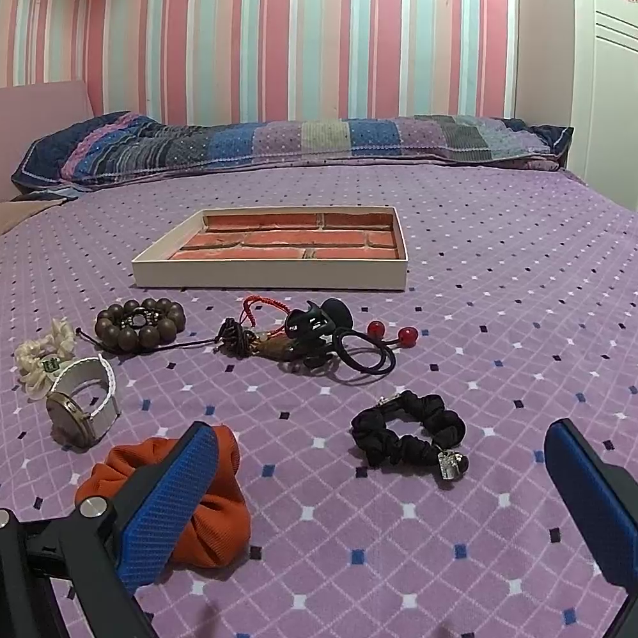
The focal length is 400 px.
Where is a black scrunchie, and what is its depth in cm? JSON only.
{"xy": [380, 444], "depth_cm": 21.2}
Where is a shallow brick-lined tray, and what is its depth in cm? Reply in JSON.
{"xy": [337, 248], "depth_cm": 54.5}
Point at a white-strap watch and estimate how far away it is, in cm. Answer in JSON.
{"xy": [78, 427], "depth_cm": 19.9}
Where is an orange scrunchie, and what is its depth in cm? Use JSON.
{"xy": [217, 534], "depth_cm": 15.0}
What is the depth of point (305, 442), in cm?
23.3
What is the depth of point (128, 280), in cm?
44.9
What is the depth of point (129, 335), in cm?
29.3
